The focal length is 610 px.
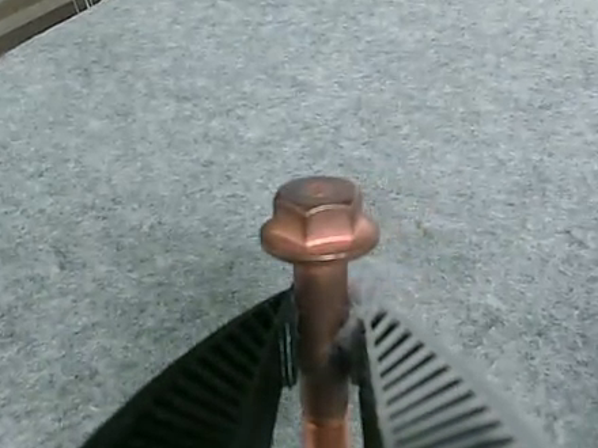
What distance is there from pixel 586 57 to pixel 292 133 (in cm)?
18.7

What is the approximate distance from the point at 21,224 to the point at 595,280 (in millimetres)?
286

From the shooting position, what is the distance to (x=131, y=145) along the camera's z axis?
365mm

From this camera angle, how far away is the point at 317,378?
0.389ft

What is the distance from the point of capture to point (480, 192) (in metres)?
0.31

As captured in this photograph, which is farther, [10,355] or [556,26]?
[556,26]

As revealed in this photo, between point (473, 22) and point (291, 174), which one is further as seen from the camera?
point (473, 22)

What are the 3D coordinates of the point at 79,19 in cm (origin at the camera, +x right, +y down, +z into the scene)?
(-16.5, -15.4, 47.0)

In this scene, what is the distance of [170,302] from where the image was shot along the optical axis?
0.29 m

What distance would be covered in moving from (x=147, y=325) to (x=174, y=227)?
0.06 meters

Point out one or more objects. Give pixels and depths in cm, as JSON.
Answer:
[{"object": "desk", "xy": [545, 116], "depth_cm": 33.9}, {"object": "bolt", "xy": [321, 227], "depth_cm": 10.3}]

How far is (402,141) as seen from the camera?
0.34 metres

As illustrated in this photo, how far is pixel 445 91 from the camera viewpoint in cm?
36.4

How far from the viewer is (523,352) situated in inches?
9.68

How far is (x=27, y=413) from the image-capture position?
26.0 centimetres

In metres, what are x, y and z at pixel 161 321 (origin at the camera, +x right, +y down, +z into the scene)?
(-0.062, 0.044, 0.282)

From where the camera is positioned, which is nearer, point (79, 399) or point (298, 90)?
point (79, 399)

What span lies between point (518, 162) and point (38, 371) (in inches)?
9.87
